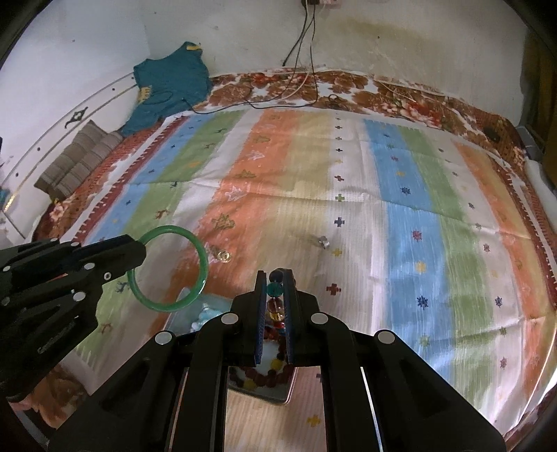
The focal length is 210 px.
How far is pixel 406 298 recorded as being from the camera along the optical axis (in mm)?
242

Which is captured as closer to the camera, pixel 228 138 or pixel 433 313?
pixel 433 313

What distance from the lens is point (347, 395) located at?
0.138 ft

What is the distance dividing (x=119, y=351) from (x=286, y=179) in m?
0.410

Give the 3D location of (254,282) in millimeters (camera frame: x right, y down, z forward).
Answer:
(-31, 74, 279)

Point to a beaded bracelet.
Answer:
[274, 298]

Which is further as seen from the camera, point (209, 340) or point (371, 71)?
point (371, 71)

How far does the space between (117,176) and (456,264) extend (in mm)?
827

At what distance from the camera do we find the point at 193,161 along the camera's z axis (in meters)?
0.470

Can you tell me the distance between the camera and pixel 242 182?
1.330 feet

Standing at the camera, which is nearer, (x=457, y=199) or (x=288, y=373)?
(x=288, y=373)

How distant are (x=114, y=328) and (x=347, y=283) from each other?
1.144 feet

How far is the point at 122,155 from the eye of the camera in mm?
560

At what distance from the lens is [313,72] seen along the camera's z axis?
750 mm

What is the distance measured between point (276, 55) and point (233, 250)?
93.6 centimetres

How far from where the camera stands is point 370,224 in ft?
1.042

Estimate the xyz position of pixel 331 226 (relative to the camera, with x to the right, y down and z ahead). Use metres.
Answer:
(0.083, -0.002, 0.326)

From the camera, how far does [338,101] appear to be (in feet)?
2.106
